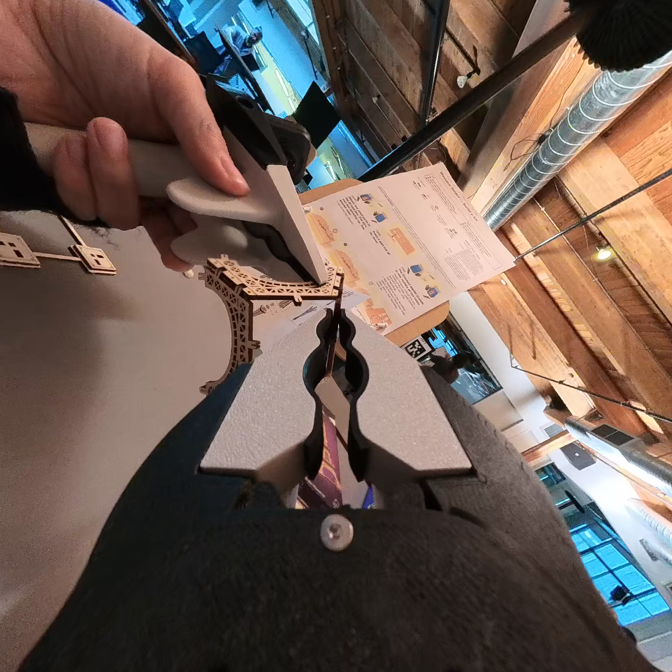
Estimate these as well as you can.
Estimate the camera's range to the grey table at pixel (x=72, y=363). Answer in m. about 0.175 metres
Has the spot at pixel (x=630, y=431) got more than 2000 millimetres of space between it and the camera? yes
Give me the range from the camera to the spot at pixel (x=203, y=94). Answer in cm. about 13.3 centimetres
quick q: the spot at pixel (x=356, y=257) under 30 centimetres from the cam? no
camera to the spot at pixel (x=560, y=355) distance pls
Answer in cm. about 498.1 centimetres
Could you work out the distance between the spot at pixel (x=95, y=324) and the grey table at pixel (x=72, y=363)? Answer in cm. about 4.0 centimetres
